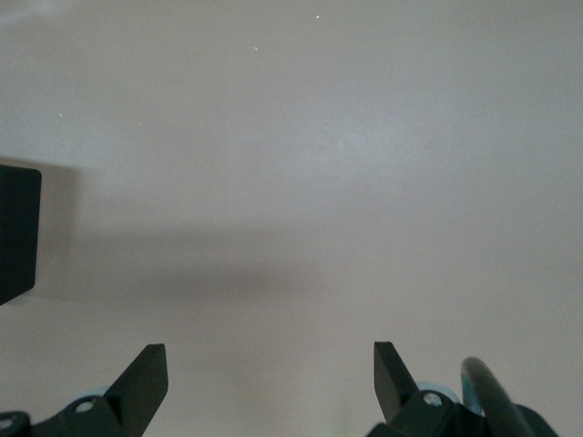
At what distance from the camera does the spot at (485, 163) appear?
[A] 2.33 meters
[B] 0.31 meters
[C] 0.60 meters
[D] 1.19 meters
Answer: C
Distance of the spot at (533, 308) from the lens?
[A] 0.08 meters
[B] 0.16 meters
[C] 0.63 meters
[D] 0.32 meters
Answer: C
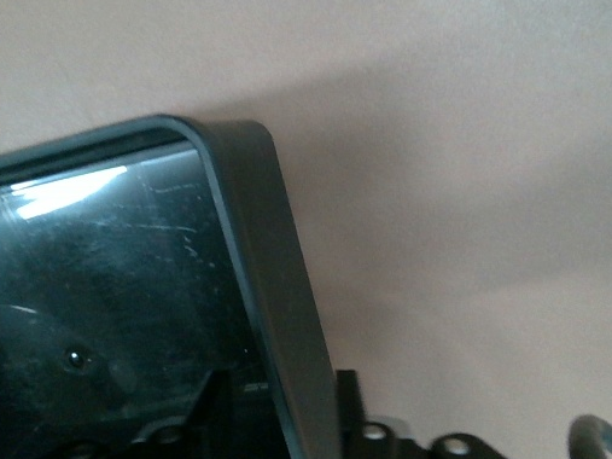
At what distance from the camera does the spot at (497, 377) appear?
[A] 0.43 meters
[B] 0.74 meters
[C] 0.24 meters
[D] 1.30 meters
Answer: C
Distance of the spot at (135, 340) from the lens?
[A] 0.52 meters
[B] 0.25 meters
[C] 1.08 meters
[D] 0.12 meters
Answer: B
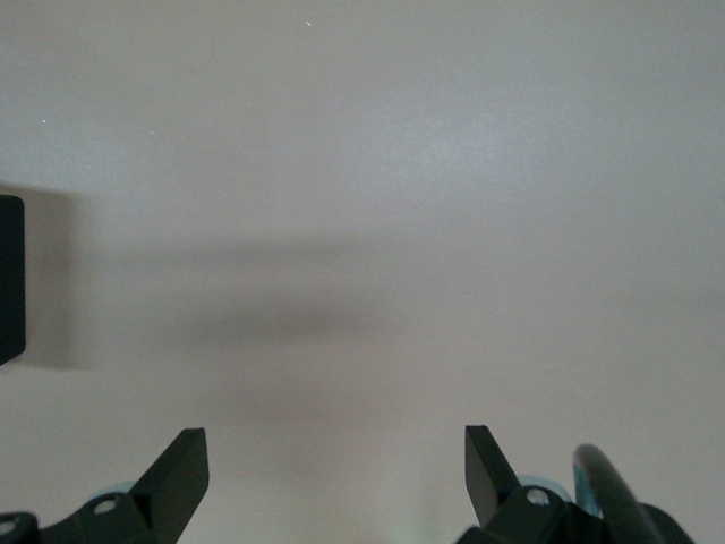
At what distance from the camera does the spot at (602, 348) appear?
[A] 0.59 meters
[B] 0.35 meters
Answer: A
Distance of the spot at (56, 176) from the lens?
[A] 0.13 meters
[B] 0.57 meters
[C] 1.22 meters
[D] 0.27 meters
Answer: B
